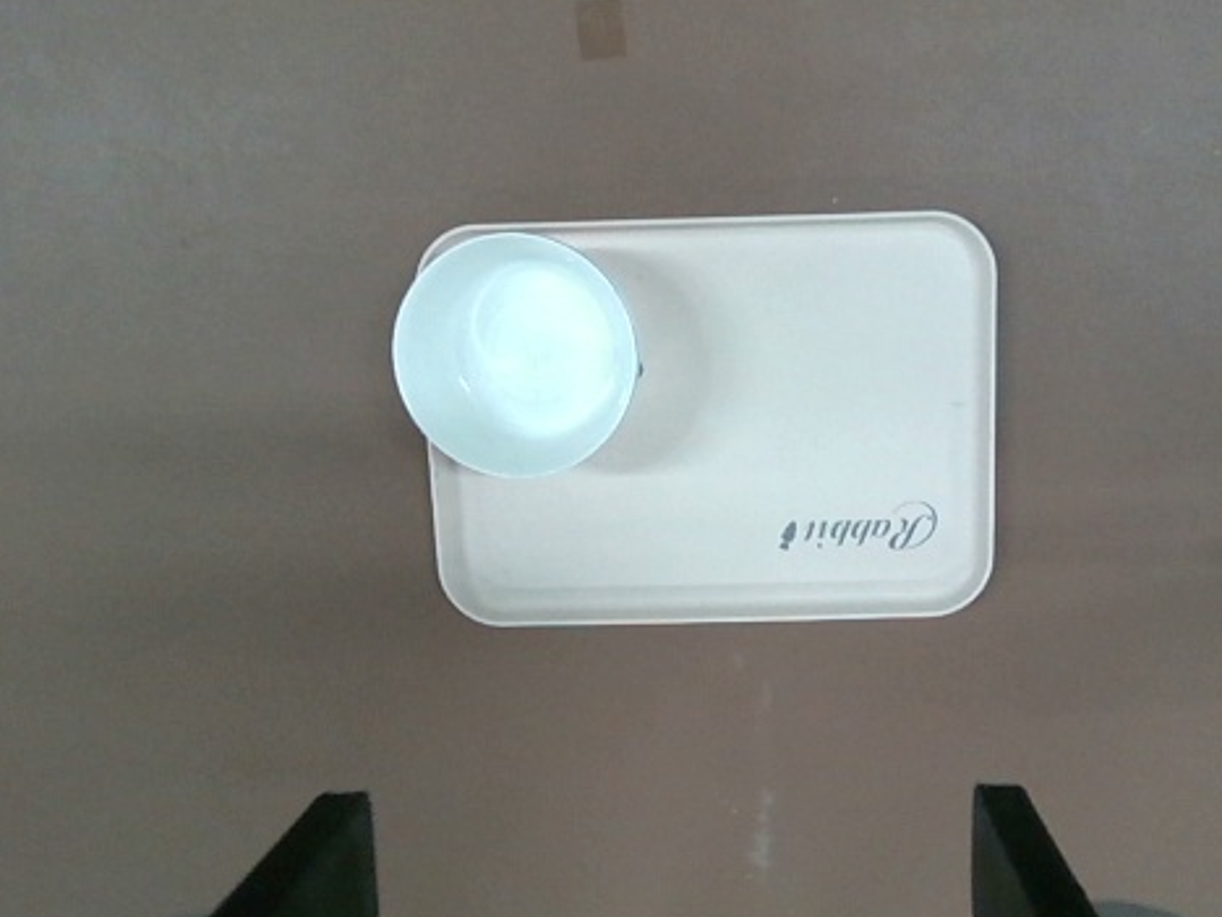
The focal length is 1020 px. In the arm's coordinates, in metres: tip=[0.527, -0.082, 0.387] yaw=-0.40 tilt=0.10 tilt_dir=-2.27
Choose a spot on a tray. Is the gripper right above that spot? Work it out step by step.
Tray: at (784, 440)
Going straight down, the gripper lands at: (743, 407)
Error right in the picture ≈ 0.022 m
Error up in the picture ≈ -0.018 m
Picture right, in the arm's axes = (cos(yaw), sin(yaw)) = (cos(-0.40), sin(-0.40)) = (0.921, -0.389)
Picture up, in the arm's axes = (-sin(yaw), cos(yaw)) = (0.389, 0.921)
Move = error right × picture right + error up × picture up = 0.022 × (0.921, -0.389) + (-0.018) × (0.389, 0.921) = (0.013, -0.025) m
Target = tip + move = (0.527, -0.082) + (0.013, -0.025) = (0.540, -0.107) m
Distance to move = √(0.013² + (-0.025)²) = 0.028 m
Lined up (within 0.02 m)? 0.028 ≥ 0.02, so no
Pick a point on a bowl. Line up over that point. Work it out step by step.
Bowl: at (513, 348)
Going straight down, the gripper lands at: (743, 407)
Error right in the picture ≈ -0.120 m
Error up in the picture ≈ 0.036 m
Picture right, in the arm's axes = (cos(yaw), sin(yaw)) = (cos(-0.40), sin(-0.40)) = (0.921, -0.389)
Picture up, in the arm's axes = (-sin(yaw), cos(yaw)) = (0.389, 0.921)
Move = error right × picture right + error up × picture up = -0.120 × (0.921, -0.389) + 0.036 × (0.389, 0.921) = (-0.097, 0.080) m
Target = tip + move = (0.527, -0.082) + (-0.097, 0.080) = (0.430, -0.002) m
Distance to move = √((-0.097)² + 0.080²) = 0.126 m
Lined up already (within 0.02 m)? 0.126 ≥ 0.02, so no
